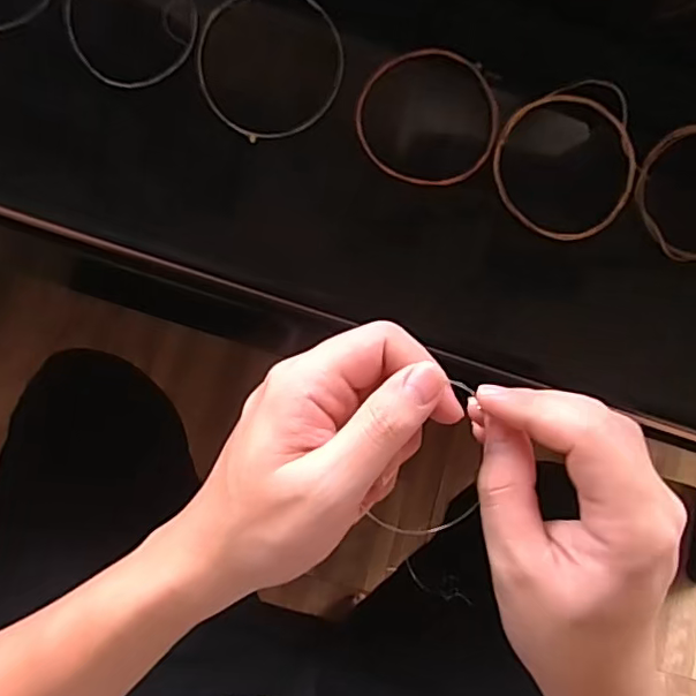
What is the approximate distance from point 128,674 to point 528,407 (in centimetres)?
20.1

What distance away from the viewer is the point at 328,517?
217 mm

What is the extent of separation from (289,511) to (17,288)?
1.025m

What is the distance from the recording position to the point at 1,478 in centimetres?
54.1

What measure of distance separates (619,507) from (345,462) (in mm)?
91

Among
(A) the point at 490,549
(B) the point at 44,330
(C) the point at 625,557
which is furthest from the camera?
(B) the point at 44,330

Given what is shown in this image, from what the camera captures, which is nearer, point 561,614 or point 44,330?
point 561,614

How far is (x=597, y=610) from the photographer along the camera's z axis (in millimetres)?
209

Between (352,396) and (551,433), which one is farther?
(352,396)

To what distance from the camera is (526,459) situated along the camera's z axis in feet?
0.766

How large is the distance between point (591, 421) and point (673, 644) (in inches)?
43.64

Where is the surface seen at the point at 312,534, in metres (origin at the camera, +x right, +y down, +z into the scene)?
(-0.012, 0.064, 0.216)

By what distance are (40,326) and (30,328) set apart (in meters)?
0.017

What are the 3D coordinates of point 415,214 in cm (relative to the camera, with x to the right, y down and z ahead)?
(5.7, -10.9, 54.8)

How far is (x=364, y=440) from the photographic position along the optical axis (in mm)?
217

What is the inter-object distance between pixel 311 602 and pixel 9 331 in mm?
677

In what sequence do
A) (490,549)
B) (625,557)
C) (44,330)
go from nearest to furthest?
(625,557), (490,549), (44,330)

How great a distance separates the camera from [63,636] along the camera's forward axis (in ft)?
0.769

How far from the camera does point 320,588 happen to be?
3.412 feet

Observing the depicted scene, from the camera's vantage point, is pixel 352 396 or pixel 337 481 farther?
pixel 352 396

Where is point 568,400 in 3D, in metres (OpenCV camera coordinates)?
(0.076, 0.019, 0.220)

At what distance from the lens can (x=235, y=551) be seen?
0.221m

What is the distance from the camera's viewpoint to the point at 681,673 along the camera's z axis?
3.479 ft
